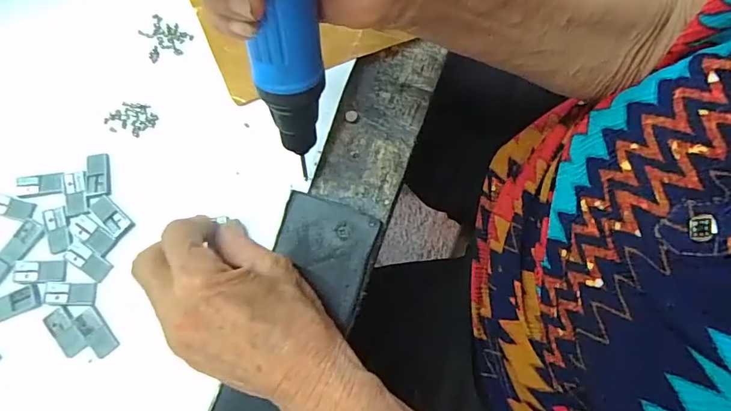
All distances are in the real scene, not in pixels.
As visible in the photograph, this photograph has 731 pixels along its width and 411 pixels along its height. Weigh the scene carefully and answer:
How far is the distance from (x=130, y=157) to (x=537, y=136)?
0.285 meters

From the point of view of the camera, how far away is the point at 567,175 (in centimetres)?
28.2

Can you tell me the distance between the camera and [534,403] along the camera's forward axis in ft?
1.042

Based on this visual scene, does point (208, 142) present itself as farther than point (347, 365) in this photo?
Yes

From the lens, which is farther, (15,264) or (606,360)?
(15,264)

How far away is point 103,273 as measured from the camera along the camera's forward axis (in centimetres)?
27.5

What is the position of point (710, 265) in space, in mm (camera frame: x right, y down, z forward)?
(141, 25, 190)

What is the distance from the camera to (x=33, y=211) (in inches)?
11.29

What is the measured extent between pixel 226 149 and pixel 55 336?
14.4 cm

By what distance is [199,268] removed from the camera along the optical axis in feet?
0.689

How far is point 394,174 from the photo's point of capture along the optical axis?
293 mm

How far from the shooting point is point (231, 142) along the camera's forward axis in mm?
297

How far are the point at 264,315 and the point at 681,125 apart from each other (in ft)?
0.679

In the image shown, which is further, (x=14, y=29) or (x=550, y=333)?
(x=14, y=29)

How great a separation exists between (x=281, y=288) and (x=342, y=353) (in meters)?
0.042

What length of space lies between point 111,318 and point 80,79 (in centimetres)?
16.3

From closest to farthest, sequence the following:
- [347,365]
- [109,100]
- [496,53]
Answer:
[347,365], [496,53], [109,100]

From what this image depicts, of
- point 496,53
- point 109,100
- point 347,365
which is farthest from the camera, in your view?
point 109,100

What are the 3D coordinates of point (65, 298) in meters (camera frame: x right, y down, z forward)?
(-0.174, 0.054, 0.271)

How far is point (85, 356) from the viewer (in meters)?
0.263

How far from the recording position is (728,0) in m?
0.204

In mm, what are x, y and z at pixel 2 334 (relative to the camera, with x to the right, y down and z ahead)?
(-207, 74, 266)

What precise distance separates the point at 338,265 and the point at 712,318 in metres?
0.173
